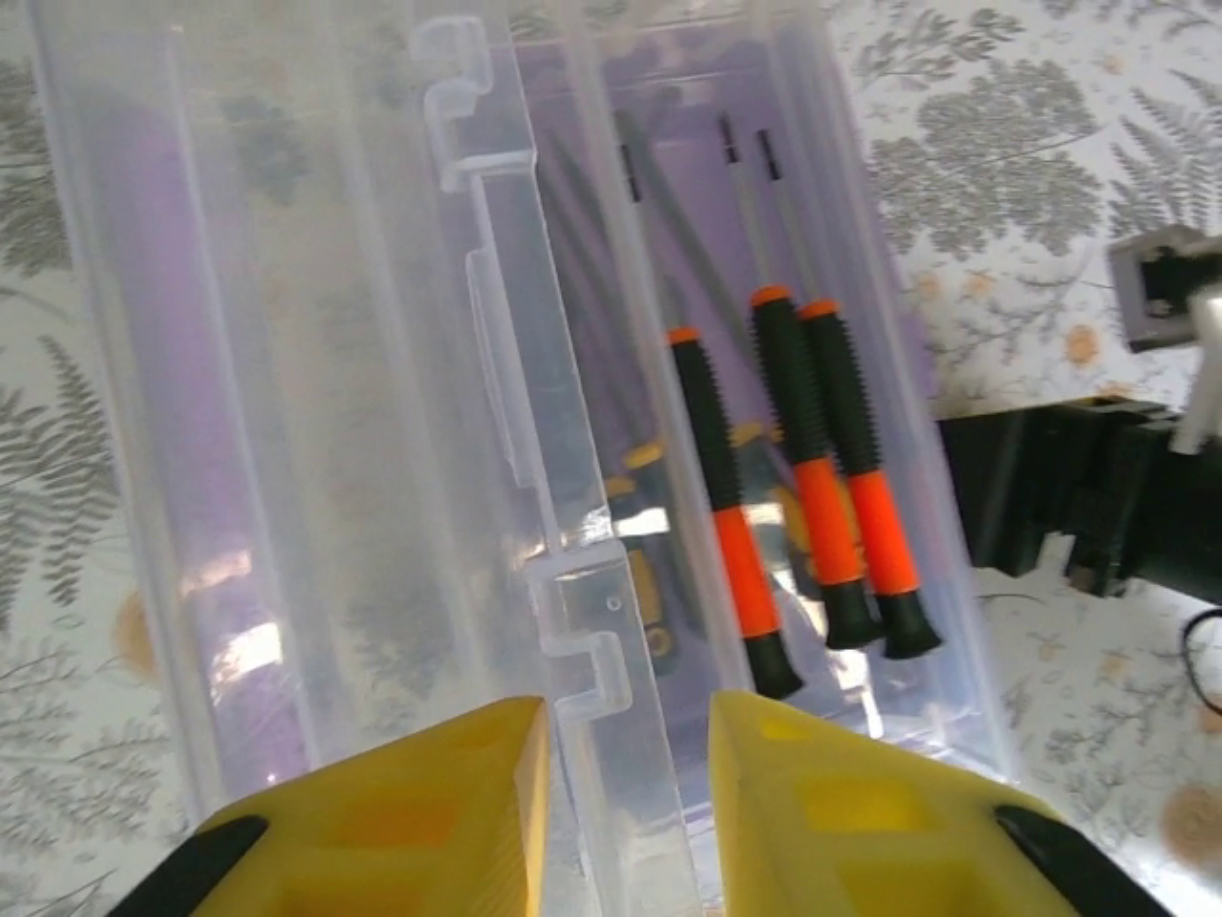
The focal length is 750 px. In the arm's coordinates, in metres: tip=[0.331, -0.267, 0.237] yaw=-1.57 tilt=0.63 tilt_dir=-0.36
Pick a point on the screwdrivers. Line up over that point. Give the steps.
Screwdrivers: at (821, 497)
Going straight down, the gripper lands at: (497, 612)
Offset right in the image ≈ 0.100 m
Offset up in the image ≈ 0.040 m
Image right, in the arm's axes = (cos(yaw), sin(yaw)) = (cos(-1.57), sin(-1.57)) = (0.001, -1.000)
Image up, in the arm's axes = (-sin(yaw), cos(yaw)) = (1.000, 0.001)
Move = offset right · image right + offset up · image up = 0.100 · (0.001, -1.000) + 0.040 · (1.000, 0.001) = (0.040, -0.100) m
New position = tip + move = (0.331, -0.267) + (0.040, -0.100) = (0.371, -0.367) m
Length of the move = √(0.040² + (-0.100)²) = 0.108 m
Lined up already (within 0.02 m)? 0.108 ≥ 0.02, so no
